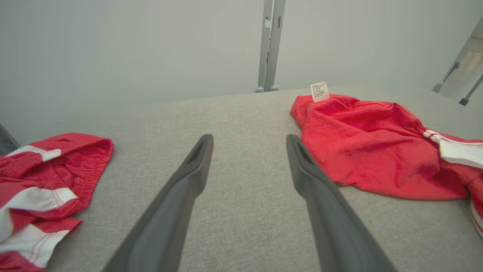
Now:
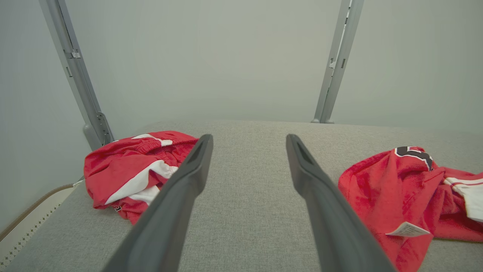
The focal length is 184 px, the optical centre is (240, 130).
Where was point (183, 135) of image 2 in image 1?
[85, 137]
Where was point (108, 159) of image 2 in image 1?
out of view
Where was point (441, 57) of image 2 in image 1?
[371, 9]
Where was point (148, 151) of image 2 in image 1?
[24, 173]
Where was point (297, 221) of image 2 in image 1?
[232, 223]
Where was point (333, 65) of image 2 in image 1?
[268, 25]
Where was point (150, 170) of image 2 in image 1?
[9, 209]
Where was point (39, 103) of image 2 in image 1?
out of view
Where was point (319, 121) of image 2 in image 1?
[263, 88]
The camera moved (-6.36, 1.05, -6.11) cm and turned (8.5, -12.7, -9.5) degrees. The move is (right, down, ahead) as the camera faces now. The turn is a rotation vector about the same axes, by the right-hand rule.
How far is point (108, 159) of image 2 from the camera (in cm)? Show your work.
Same point in image 1: out of view, so can't triangulate
Depth ≈ 31.0 cm
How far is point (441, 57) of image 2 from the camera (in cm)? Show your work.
Same point in image 1: (371, 9)
Lens distortion: too large to triangulate
Depth ≈ 65.8 cm
